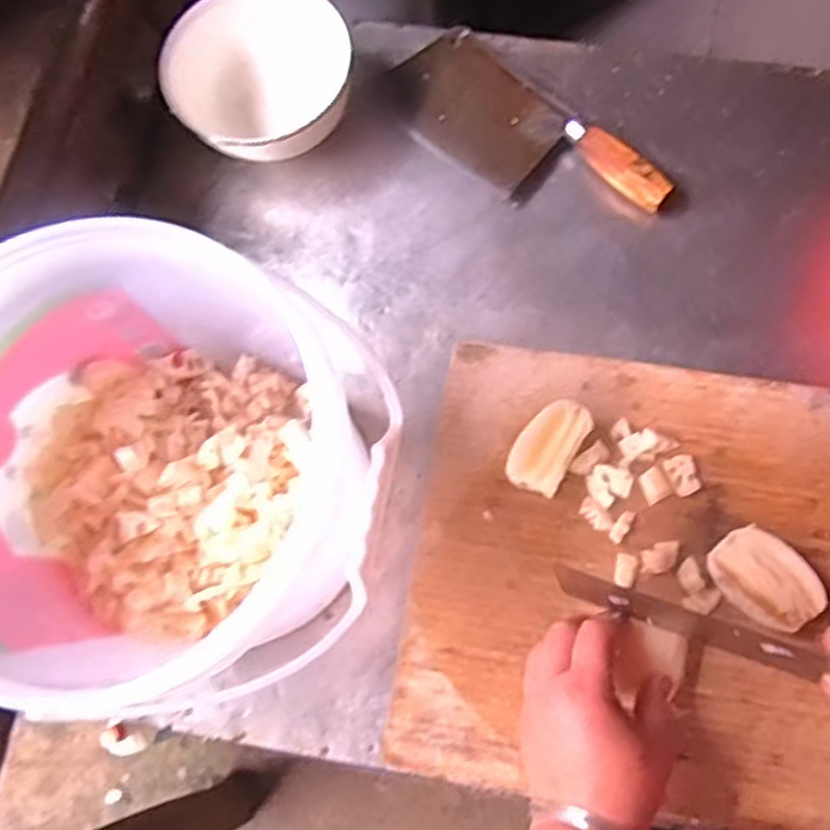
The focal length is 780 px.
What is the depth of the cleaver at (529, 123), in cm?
64.9
